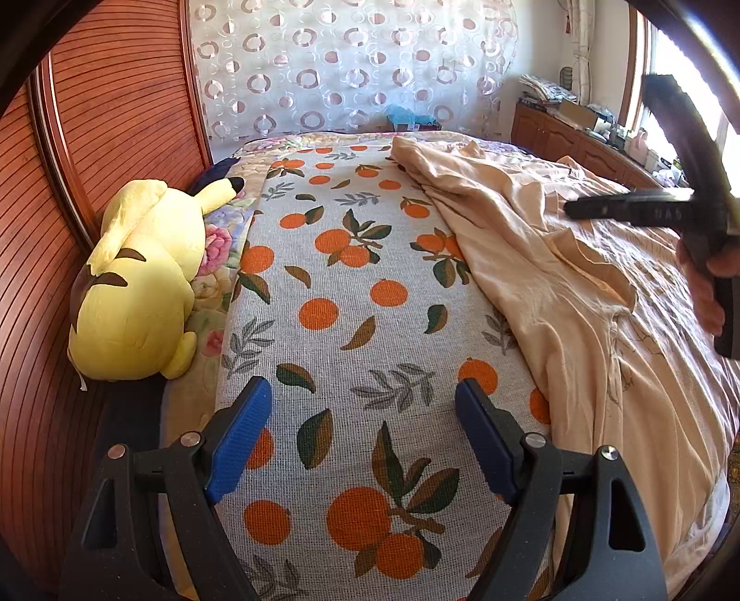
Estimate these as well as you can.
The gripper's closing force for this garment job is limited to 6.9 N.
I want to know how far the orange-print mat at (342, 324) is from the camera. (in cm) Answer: approximately 14.1cm
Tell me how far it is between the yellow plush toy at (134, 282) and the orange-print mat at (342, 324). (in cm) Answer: approximately 33.9cm
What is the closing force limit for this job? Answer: The closing force limit is 6.9 N.
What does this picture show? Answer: It shows a gripper over a fruit-print cloth in a bedroom-like space, with a peach garment on the right and a yellow plush toy on the left.
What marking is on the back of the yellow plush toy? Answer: Dark brown stripes
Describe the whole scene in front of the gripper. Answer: The gripper faces a bed or similar surface covered with a fruit-print cloth, with a crumpled peach garment lying along the right side. A yellow plush toy rests on the left beside reddish-brown slatted wood. At the back is a sheer curtain with ring shapes, and a wooden cabinet with items on top stands near a bright window on the right.
